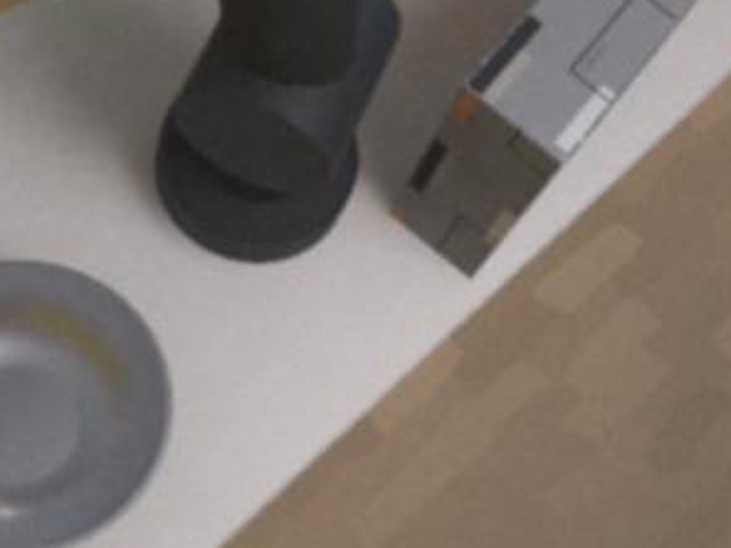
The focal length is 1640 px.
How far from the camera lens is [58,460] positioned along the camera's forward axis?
32.00 inches

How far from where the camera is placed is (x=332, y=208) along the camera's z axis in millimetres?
854

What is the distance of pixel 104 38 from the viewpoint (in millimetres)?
899

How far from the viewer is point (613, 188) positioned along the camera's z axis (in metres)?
1.798

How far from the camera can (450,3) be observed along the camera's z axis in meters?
0.951

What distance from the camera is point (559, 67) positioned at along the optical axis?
29.98 inches

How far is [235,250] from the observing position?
852 millimetres

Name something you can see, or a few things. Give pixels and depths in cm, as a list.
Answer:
- bowl [13, 408]: 81.7 cm
- box [576, 55]: 76.6 cm
